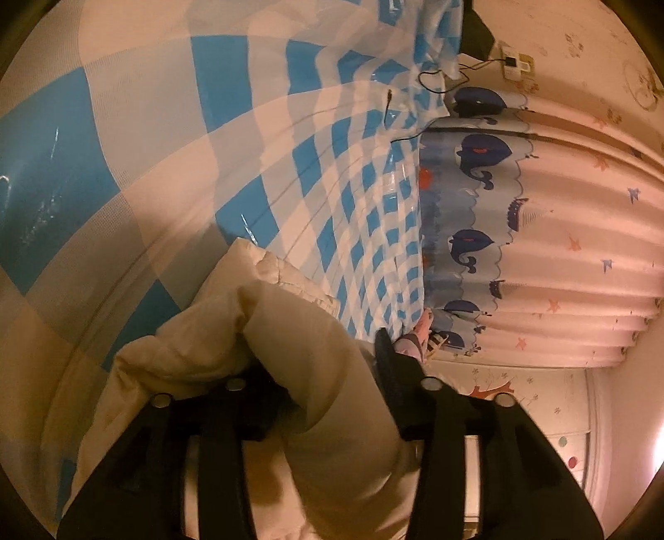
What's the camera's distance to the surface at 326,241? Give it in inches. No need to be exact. about 13 inches
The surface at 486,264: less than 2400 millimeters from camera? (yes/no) yes
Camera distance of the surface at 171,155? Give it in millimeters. about 92 millimeters
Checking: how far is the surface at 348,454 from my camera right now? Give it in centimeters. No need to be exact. about 6 centimeters
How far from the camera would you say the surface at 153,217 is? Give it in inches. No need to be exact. about 4 inches
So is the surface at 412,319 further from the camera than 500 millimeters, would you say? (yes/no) yes
